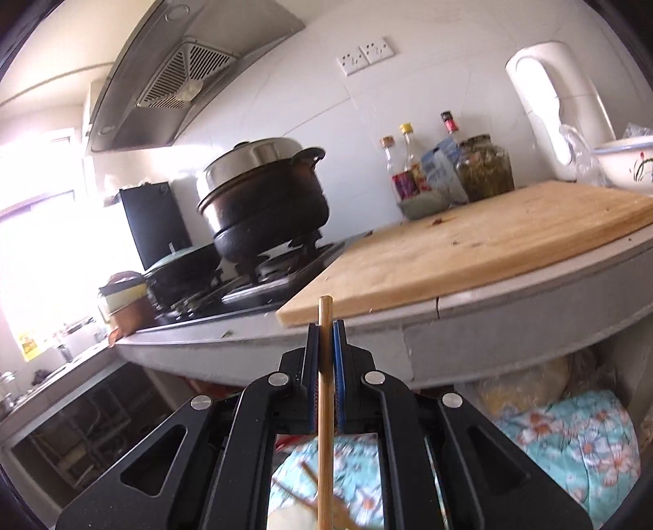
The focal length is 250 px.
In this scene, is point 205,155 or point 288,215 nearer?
point 288,215

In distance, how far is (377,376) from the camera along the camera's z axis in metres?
0.080

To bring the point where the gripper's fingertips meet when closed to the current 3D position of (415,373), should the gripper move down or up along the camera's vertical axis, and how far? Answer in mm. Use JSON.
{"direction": "down", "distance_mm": 54}

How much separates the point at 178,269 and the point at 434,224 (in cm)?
68.9

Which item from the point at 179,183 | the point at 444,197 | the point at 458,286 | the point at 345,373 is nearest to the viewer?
the point at 345,373

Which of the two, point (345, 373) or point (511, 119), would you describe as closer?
point (345, 373)

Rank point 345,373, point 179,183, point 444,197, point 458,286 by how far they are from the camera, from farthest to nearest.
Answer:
point 179,183 > point 444,197 > point 458,286 > point 345,373

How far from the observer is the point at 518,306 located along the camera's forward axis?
0.465ft

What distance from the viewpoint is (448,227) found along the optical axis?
1.008 ft

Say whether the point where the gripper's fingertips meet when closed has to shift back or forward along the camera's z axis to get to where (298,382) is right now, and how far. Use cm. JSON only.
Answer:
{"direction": "back", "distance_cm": 4.7}

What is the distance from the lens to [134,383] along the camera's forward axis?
3.316 ft

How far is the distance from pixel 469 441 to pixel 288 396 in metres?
0.059

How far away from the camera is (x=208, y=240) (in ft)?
3.624

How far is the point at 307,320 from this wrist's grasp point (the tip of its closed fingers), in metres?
0.111

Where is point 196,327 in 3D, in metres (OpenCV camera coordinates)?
(-0.237, 0.109, 0.418)

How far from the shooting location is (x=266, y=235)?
1.491 feet

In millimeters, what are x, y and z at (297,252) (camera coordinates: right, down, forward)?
(-58, -38, 561)

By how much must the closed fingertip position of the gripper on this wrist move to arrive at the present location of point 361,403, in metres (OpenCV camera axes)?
(0.011, 0.007, -0.057)

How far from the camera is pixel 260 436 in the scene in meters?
0.054

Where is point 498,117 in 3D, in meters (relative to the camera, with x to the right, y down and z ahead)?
(0.488, -0.425, 0.475)

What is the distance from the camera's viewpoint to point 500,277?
0.501ft

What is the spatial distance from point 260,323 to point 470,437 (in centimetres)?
28.2

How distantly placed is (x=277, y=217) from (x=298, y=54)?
0.683 m

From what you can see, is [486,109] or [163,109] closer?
[486,109]

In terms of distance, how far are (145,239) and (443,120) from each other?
1218 mm

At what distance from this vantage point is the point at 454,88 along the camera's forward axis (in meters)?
0.499

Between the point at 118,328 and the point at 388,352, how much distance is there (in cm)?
104.1
